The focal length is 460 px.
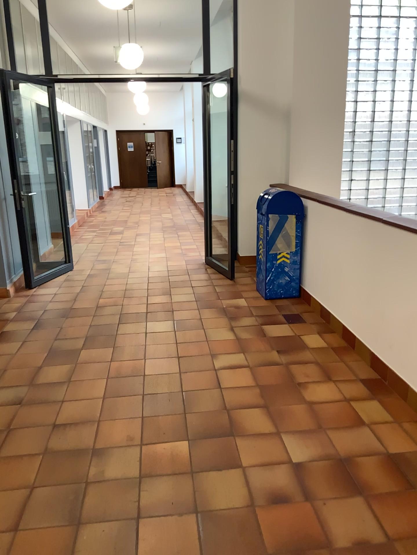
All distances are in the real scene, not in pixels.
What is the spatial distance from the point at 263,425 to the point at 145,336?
4.91ft

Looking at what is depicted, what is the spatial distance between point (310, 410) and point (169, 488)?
0.99 m

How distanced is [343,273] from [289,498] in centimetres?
206

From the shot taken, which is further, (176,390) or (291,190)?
(291,190)

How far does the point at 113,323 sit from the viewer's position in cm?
404

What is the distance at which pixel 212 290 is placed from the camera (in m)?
4.91

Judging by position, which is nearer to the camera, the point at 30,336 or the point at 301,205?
the point at 30,336

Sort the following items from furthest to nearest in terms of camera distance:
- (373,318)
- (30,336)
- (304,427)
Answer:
(30,336), (373,318), (304,427)

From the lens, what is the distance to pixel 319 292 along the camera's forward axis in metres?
4.26

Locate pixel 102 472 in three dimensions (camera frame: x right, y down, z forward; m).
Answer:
(-0.51, 0.97, 2.21)

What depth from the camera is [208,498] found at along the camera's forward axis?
2037 mm

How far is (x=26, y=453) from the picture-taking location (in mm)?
2363

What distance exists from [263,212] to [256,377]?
6.67ft

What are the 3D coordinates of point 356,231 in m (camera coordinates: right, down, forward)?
(1.09, -0.29, 3.40)

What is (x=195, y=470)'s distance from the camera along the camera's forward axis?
2217 millimetres

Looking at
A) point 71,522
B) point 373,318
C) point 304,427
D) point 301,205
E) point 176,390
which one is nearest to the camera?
point 71,522

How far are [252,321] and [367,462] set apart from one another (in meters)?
1.95

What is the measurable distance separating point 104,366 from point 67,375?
10.1 inches

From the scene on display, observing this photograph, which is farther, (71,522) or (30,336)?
(30,336)

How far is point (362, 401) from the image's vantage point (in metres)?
2.77

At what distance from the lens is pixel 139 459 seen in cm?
230

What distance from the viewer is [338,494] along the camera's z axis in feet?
6.74

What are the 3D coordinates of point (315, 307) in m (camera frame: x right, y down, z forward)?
(1.01, 0.34, 4.32)
